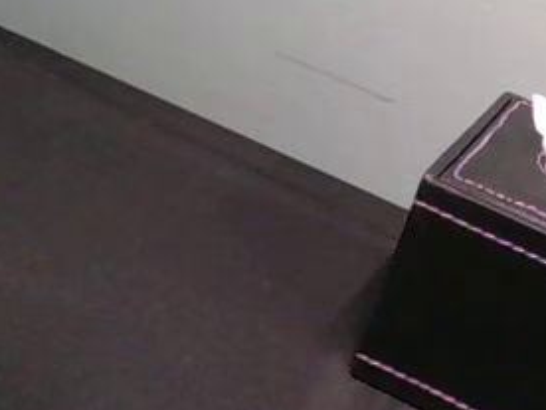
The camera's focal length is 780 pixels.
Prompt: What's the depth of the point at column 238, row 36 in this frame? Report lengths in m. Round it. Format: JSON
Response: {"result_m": 0.75}

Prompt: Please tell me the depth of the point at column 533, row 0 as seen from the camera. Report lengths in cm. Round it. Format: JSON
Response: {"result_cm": 60}

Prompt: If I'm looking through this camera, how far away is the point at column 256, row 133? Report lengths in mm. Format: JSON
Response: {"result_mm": 784}

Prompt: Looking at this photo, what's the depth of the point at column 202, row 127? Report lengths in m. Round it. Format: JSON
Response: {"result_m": 0.47}

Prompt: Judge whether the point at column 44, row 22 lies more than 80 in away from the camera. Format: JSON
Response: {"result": false}

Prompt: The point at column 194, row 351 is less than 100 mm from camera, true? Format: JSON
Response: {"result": false}

